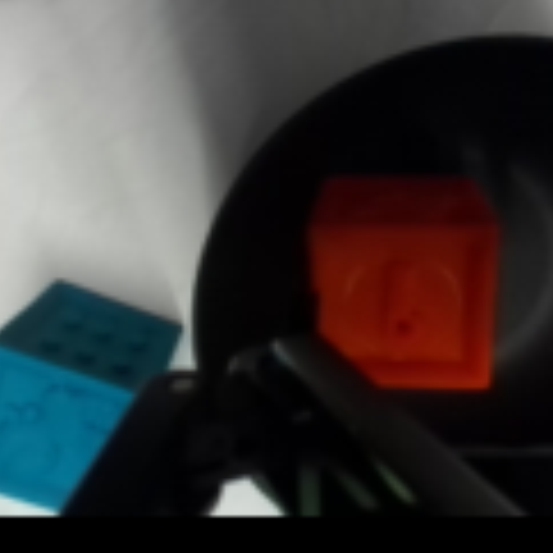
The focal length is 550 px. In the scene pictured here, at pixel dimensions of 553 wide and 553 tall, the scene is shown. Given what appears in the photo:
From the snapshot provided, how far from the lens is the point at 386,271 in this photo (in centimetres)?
14.8

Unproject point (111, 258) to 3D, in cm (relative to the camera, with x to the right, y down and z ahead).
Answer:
(-6.5, -0.8, 22.9)

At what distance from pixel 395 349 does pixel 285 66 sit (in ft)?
0.366

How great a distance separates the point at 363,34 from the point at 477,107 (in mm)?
49

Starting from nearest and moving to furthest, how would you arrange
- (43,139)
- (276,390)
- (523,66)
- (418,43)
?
(276,390)
(523,66)
(418,43)
(43,139)

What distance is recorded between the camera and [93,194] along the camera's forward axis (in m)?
0.221

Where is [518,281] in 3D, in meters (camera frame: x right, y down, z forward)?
(0.099, 0.002, 0.217)

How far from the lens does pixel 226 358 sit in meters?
0.189

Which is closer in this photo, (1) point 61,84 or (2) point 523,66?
(2) point 523,66

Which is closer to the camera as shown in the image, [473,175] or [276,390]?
[276,390]

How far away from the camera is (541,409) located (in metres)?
0.216

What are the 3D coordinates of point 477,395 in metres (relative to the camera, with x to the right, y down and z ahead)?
(0.085, 0.050, 0.229)

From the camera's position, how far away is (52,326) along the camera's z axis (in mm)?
206

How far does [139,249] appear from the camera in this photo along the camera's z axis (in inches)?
8.92

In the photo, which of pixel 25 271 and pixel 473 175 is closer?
pixel 473 175

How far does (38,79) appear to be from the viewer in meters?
0.208

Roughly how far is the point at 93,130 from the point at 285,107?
0.073 meters

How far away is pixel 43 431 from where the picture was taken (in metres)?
0.199

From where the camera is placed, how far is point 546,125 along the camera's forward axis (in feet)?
0.606

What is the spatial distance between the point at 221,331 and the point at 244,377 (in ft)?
0.246

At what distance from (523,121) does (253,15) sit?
0.104 metres

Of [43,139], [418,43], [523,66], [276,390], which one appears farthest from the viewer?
[43,139]

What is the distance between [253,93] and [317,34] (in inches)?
1.25
